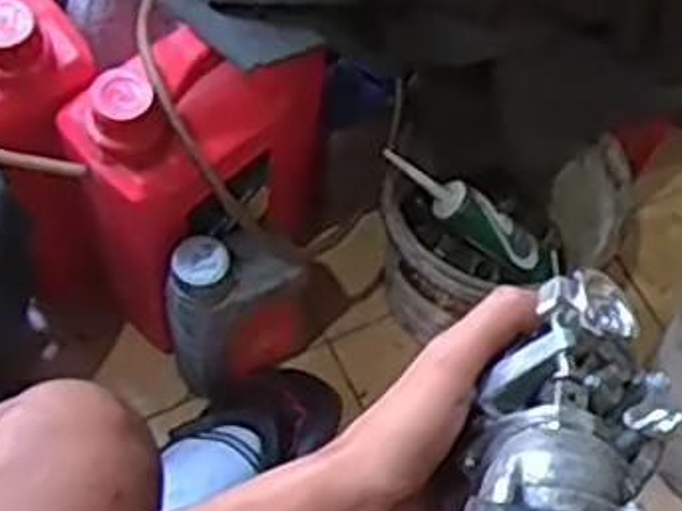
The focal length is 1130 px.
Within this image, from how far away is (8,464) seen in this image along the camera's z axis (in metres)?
0.44

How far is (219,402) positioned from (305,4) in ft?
1.21

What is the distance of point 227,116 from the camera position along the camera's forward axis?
0.81m

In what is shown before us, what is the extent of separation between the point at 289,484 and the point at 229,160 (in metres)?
0.44

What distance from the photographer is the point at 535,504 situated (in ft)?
1.16

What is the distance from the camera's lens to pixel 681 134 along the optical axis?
1.13m

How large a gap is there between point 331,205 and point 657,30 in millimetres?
304

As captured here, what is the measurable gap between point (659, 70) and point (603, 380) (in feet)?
1.82

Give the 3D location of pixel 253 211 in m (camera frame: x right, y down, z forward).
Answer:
(-0.070, -0.034, 0.909)

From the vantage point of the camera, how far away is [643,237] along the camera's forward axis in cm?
109.5

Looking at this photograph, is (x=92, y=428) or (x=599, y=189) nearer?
(x=92, y=428)

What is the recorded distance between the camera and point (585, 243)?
3.285 feet

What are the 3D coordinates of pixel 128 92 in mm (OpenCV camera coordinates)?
(-138, -105, 749)

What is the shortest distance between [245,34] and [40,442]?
0.41 m

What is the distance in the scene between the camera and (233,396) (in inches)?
39.16

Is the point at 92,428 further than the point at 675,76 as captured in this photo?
No

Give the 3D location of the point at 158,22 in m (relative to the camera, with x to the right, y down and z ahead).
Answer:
(-0.131, -0.166, 0.827)

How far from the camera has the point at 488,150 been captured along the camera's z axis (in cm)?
98.3

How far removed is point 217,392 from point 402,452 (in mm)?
584

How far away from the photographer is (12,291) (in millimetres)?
813
